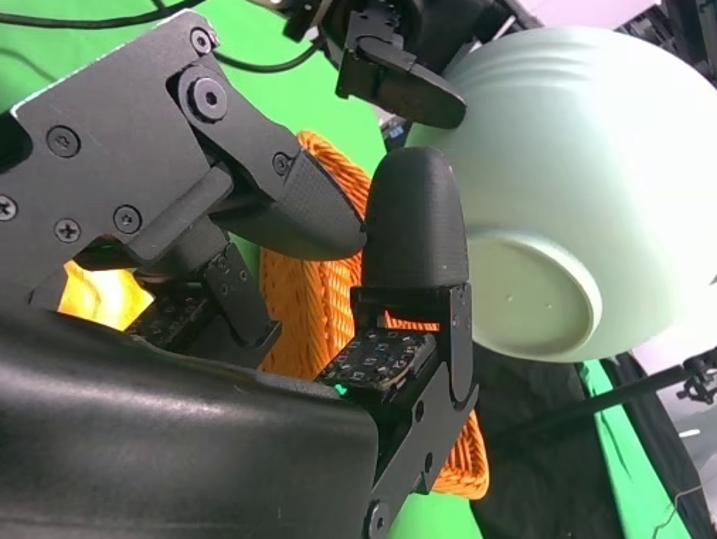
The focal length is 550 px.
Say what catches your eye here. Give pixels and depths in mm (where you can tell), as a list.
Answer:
- basket [309, 291]
- bowl [593, 221]: 244 mm

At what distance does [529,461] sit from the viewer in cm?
86.9

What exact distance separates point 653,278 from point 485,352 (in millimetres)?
765

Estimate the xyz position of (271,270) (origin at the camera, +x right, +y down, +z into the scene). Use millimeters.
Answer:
(-66, 1, 425)

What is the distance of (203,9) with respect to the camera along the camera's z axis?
0.629 meters

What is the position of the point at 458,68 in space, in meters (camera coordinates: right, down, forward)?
(0.053, -0.106, 0.291)

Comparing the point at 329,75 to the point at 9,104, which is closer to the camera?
the point at 9,104

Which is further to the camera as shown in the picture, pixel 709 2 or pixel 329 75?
pixel 709 2

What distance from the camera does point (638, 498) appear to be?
799 millimetres

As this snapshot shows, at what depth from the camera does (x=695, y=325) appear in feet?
5.840

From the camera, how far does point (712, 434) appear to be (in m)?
1.409

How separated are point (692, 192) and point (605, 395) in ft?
2.151

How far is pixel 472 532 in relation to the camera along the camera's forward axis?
526 millimetres

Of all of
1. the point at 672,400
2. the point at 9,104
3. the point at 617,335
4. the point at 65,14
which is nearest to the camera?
the point at 617,335

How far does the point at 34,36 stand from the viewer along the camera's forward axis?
1.287ft

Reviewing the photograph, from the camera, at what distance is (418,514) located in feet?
1.522

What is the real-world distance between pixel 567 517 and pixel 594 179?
724 millimetres

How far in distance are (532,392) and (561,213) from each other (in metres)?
0.735
